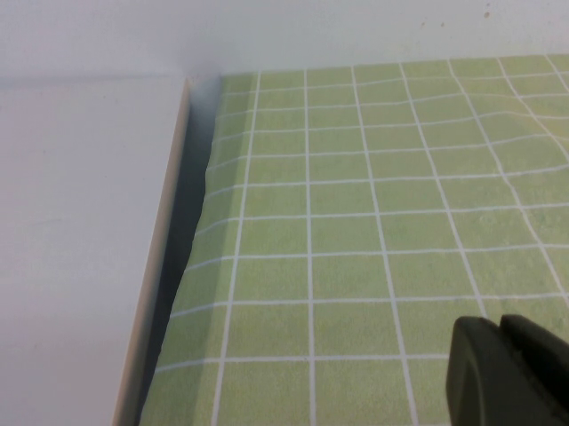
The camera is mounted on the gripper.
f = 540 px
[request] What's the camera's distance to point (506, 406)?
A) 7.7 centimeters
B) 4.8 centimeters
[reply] A)
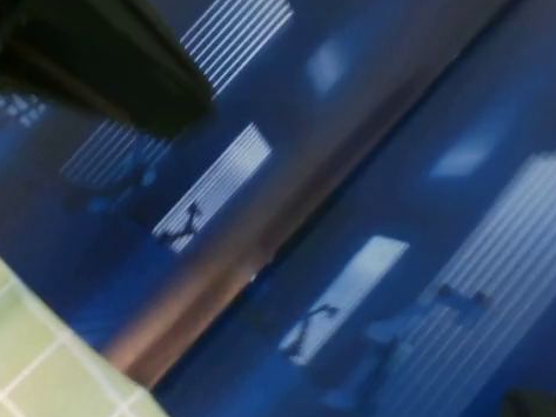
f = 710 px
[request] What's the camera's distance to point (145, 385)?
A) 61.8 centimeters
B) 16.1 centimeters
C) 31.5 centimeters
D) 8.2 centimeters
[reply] C)
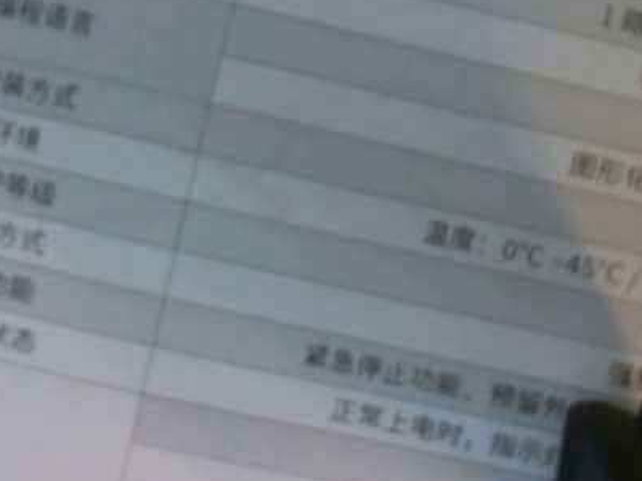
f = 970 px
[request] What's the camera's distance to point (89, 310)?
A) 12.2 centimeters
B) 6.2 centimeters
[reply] A)
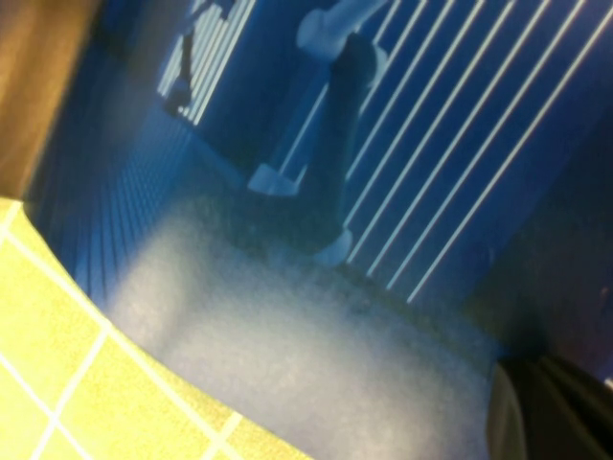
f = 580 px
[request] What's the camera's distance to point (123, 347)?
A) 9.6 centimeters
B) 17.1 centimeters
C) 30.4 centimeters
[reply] B)
